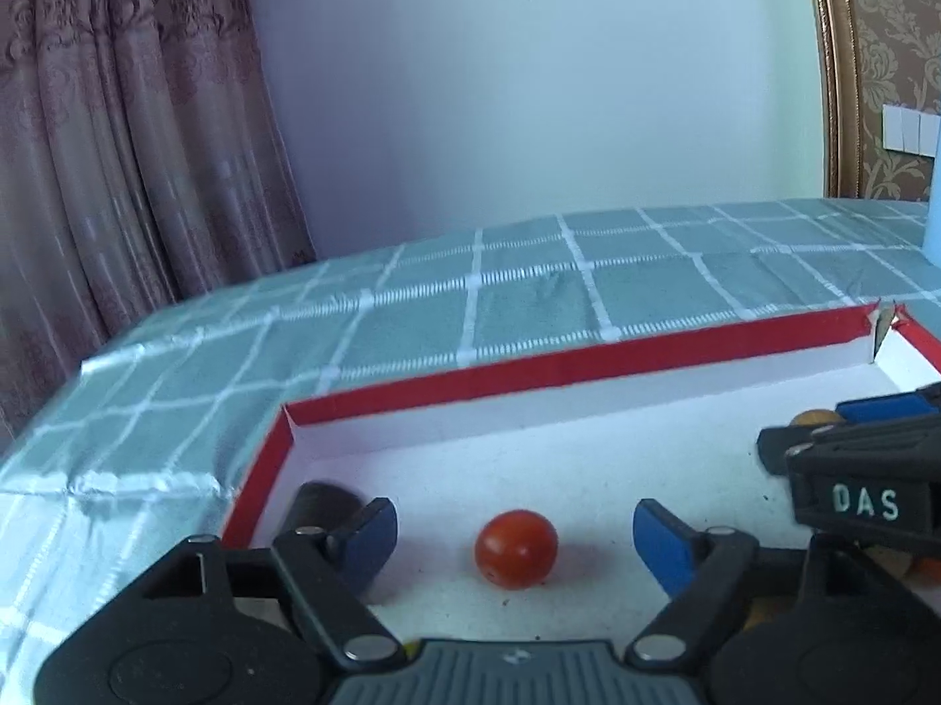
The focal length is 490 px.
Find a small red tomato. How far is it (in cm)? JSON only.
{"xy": [516, 548], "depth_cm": 14.9}
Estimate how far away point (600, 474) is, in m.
0.20
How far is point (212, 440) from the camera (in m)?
0.26
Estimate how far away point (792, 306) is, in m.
0.29
